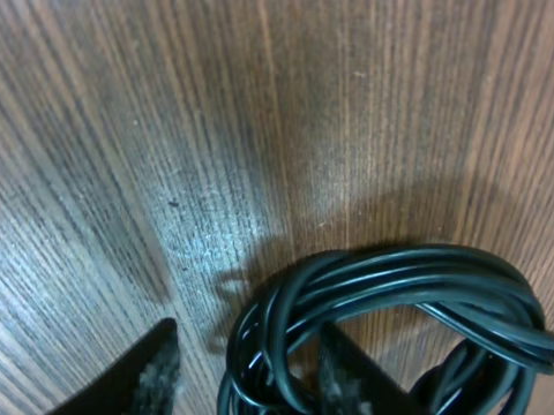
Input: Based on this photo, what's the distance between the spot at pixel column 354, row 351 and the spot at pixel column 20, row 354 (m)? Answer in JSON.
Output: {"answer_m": 0.092}
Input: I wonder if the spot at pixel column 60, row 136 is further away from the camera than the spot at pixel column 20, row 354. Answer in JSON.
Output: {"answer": false}
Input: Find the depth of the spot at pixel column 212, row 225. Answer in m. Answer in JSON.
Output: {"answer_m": 0.090}
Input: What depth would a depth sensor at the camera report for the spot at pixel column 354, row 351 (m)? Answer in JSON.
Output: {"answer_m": 0.077}
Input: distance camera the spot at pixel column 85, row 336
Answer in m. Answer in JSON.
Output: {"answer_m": 0.102}
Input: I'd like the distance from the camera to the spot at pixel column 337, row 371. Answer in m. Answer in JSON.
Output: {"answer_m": 0.074}
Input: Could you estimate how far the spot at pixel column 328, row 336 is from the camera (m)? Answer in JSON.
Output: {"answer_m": 0.086}
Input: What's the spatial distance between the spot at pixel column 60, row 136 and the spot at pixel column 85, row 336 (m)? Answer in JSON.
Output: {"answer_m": 0.061}
